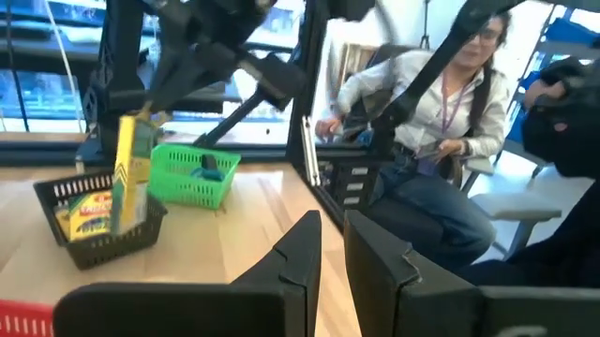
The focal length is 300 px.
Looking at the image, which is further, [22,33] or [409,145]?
[409,145]

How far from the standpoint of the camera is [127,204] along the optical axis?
256 millimetres

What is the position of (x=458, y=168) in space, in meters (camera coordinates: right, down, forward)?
(0.595, -0.013, 1.152)

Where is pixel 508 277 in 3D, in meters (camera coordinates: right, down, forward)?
(0.480, 0.248, 0.702)

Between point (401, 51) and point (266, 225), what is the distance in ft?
3.306

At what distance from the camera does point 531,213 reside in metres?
0.783

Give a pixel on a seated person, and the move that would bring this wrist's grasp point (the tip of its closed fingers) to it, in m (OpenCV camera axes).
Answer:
[441, 123], offset (0.482, -0.192, 0.969)

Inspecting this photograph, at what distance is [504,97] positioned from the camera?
1.069 meters

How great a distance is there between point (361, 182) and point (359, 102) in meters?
0.585

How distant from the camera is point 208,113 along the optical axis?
0.920 meters

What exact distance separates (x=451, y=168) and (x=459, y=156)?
60 mm

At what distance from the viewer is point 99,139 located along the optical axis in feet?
1.941

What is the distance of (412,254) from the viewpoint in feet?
0.235

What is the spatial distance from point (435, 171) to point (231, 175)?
0.907 meters

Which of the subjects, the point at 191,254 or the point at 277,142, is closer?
the point at 191,254

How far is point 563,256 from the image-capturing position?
0.676 meters

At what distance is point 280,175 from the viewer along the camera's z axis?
2.117 ft
